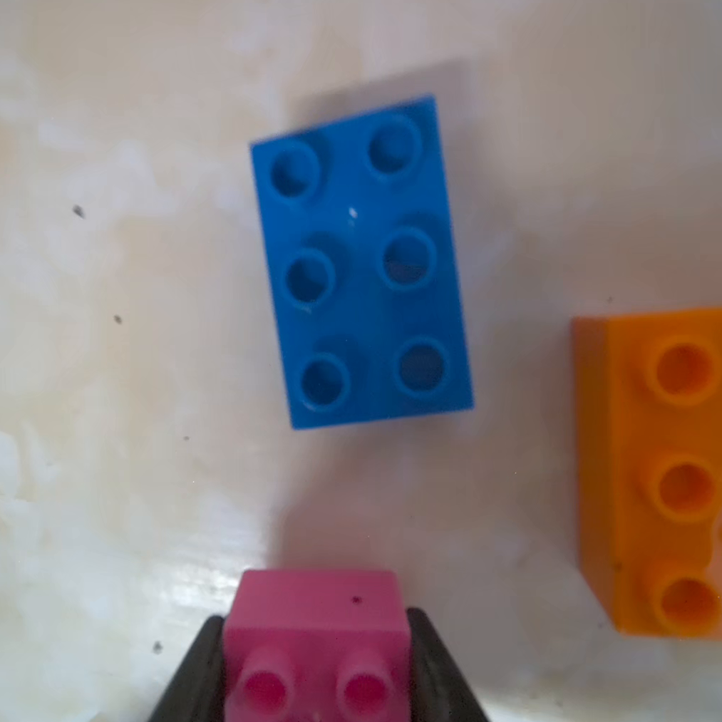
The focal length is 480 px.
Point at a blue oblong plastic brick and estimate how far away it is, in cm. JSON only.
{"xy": [361, 260], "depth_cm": 8.5}
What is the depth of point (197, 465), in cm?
11.6
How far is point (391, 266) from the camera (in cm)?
8.4
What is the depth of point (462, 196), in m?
0.100
